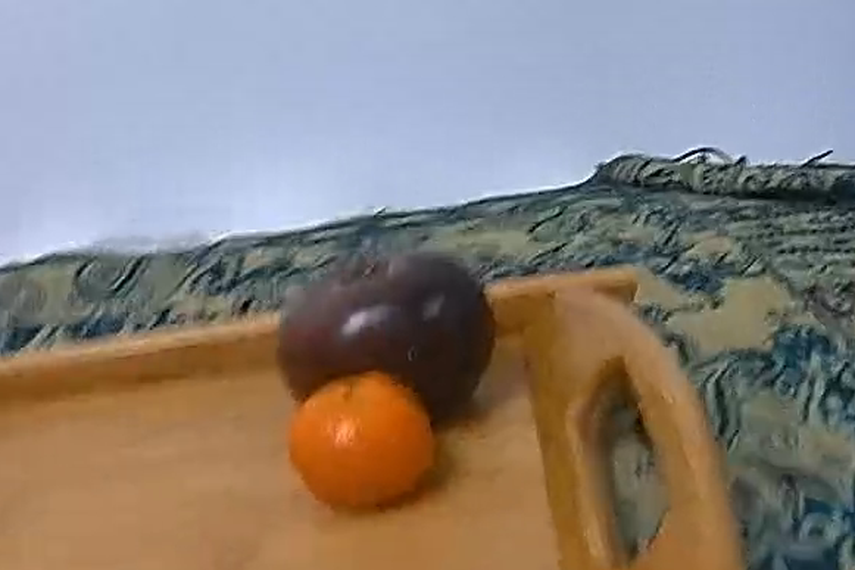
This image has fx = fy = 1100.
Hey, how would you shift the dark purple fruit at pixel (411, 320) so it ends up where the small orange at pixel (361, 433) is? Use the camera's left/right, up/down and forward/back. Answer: left by 1.4 cm; down by 3.2 cm; back by 2.6 cm
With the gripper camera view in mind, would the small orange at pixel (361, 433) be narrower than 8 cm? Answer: yep
